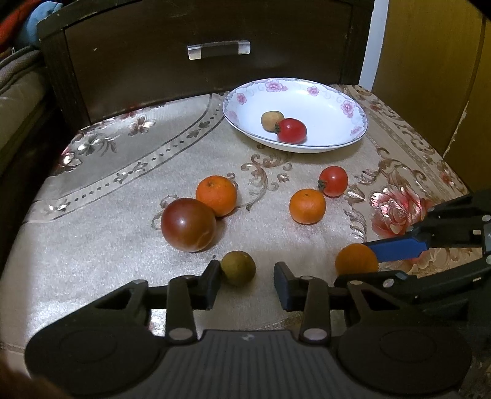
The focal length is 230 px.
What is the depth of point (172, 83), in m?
0.293
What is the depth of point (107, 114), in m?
0.292
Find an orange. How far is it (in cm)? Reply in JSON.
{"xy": [216, 199], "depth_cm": 17.9}
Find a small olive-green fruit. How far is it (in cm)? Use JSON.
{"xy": [238, 268], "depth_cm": 14.4}
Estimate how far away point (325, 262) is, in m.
0.169
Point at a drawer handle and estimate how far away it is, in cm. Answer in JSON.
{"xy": [218, 50], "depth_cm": 25.7}
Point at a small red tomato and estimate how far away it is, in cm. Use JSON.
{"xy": [334, 181], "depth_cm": 19.5}
